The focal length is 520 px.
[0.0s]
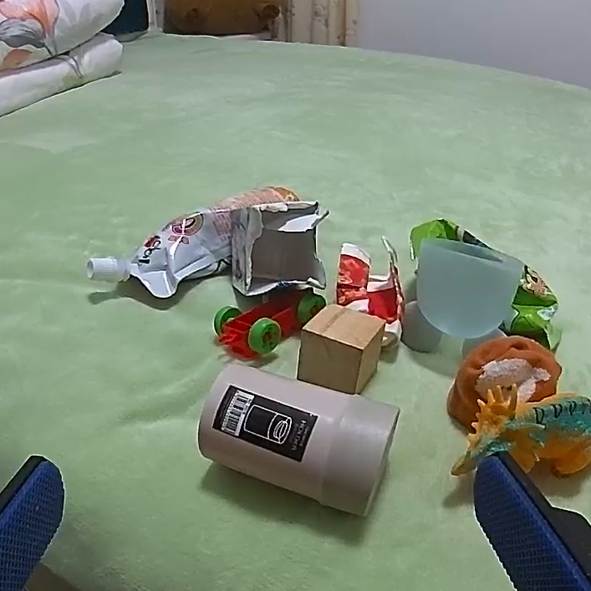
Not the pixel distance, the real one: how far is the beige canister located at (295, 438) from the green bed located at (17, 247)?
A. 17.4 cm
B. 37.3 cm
B
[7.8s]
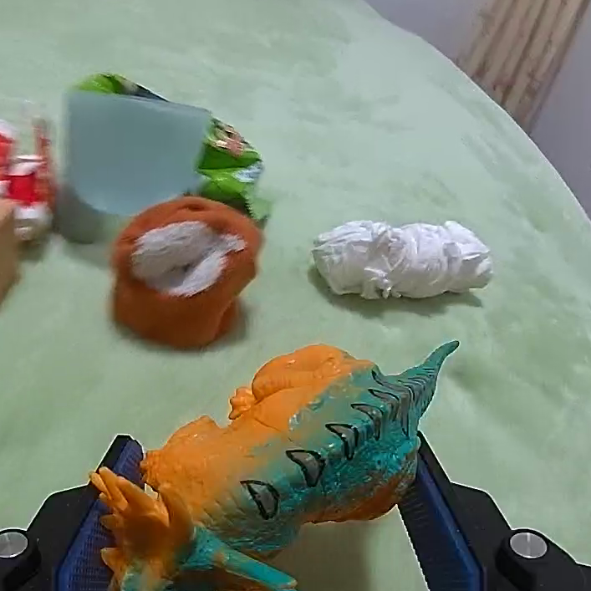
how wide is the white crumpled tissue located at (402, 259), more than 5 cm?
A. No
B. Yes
A
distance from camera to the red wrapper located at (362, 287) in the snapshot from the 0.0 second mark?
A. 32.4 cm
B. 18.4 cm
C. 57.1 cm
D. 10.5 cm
A
